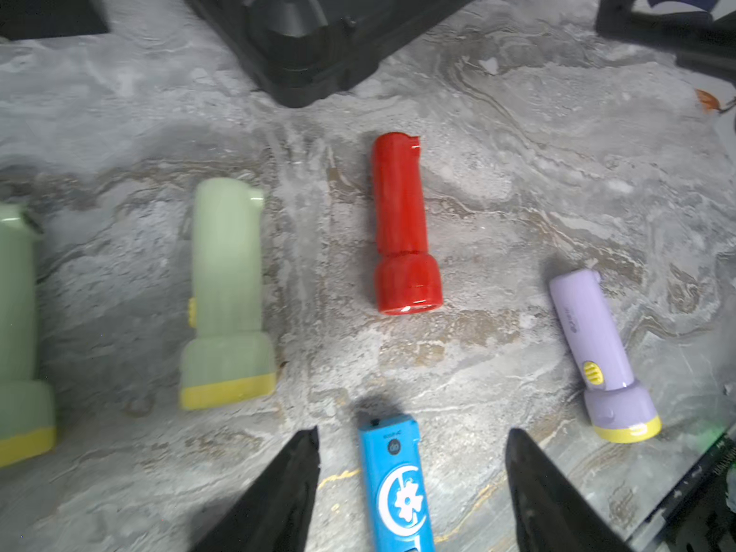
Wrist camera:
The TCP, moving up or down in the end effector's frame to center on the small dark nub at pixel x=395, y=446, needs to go 84 millimetres down.
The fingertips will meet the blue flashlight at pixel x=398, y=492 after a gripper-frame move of 8 millimetres to the left, 100 millimetres down and 45 millimetres forward.
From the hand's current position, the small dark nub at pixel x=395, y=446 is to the left.
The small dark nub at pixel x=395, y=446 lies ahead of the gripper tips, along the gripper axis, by 60 millimetres.
